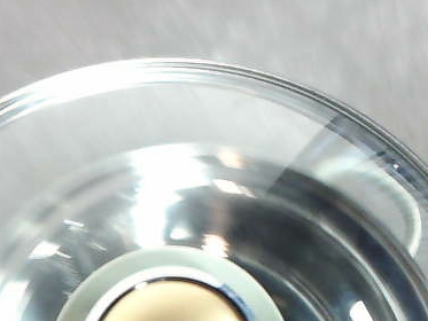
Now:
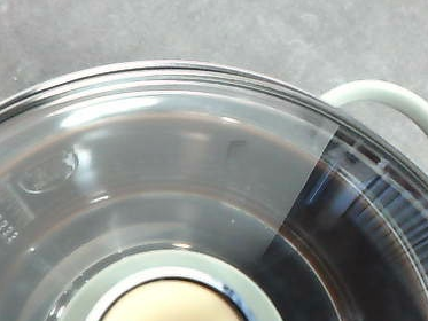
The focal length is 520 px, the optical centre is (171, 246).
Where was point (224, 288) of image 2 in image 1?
moved
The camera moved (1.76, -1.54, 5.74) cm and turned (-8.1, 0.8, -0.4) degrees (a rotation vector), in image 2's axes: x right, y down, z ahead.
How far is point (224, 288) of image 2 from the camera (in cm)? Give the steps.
Same point in image 1: it moved, so can't triangulate
Estimated depth ≈ 11.8 cm
